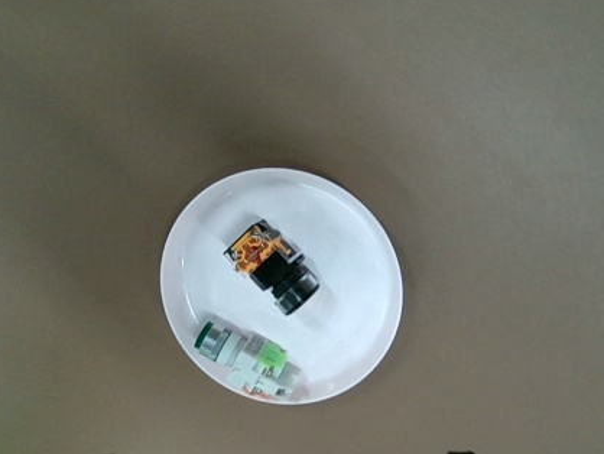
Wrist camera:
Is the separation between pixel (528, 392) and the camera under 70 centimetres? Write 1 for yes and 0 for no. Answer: 1
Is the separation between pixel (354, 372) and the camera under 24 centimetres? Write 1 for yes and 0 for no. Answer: 0
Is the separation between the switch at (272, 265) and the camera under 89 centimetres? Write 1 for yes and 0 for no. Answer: 1
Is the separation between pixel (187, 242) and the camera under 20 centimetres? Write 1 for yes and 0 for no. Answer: 0
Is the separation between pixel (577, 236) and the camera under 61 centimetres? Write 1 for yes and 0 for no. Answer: 1
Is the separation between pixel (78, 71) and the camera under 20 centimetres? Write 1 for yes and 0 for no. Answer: 0
